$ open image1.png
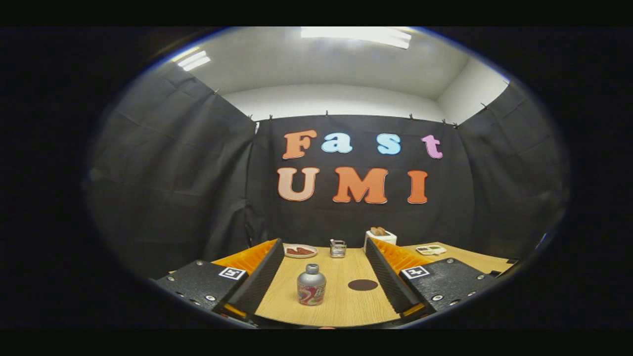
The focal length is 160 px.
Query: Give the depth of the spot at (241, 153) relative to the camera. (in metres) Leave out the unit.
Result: 1.188
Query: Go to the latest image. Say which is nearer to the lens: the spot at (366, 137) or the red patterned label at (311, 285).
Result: red patterned label at (311, 285)
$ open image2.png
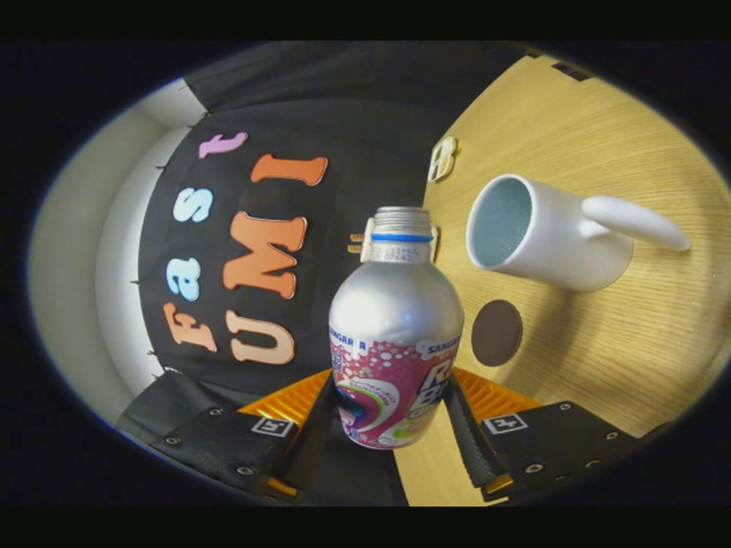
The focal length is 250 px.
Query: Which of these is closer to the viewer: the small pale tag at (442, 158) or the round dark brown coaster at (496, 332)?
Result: round dark brown coaster
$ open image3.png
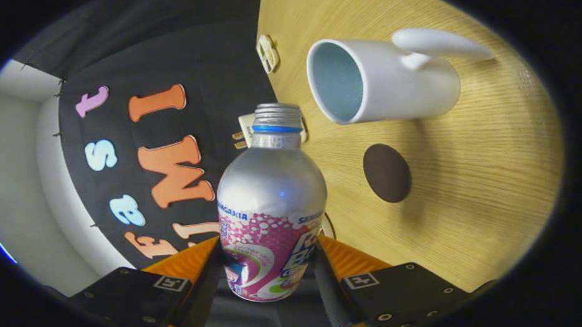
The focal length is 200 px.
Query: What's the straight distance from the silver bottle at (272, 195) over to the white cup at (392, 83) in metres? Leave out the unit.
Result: 0.097
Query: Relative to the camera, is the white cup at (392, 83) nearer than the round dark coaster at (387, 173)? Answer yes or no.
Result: yes
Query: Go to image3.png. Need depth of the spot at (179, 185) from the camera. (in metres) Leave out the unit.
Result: 0.776
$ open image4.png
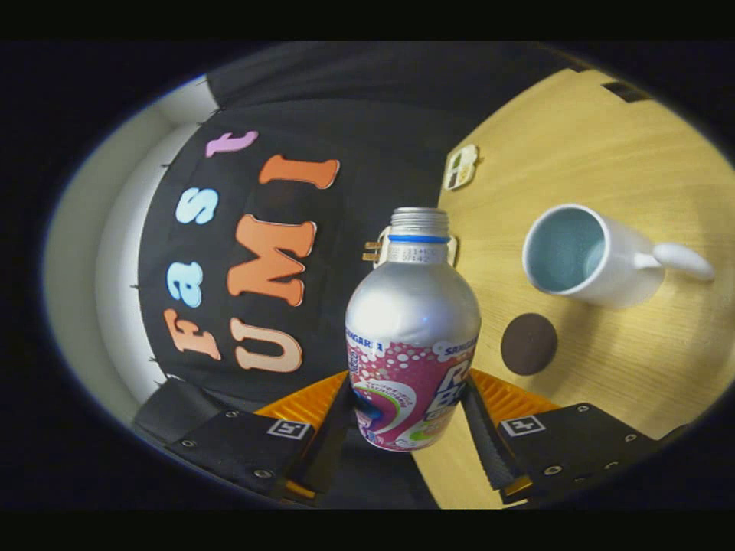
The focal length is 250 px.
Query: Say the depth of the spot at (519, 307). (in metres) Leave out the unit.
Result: 0.278
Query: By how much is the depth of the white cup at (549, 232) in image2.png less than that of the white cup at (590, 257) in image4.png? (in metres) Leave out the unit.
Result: 0.044
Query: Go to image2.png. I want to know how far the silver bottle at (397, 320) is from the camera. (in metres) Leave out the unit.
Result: 0.093
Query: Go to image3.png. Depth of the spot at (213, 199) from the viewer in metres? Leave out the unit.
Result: 0.837
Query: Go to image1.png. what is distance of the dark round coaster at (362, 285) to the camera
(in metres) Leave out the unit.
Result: 0.433
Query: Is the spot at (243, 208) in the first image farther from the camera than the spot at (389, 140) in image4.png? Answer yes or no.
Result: yes
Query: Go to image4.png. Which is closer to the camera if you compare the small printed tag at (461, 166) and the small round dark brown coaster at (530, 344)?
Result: small round dark brown coaster
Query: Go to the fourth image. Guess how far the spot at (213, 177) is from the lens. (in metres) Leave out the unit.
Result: 0.704
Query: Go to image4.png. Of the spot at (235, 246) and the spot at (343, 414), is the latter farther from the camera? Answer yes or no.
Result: no
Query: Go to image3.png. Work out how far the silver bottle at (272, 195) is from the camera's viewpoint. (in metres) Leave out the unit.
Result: 0.094
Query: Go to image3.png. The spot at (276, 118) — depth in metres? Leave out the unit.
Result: 0.103
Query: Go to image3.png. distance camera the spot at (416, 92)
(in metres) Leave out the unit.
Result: 0.104
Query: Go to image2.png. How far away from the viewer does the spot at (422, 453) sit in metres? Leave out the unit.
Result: 0.331
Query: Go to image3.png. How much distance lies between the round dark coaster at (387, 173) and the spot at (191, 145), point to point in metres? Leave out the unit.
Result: 0.726
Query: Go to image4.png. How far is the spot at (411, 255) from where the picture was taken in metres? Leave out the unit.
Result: 0.105
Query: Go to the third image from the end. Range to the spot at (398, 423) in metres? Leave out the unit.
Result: 0.107
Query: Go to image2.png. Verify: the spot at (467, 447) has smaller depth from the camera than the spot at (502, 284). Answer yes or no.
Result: yes
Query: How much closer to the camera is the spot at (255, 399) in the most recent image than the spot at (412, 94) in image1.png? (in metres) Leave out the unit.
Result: 0.570
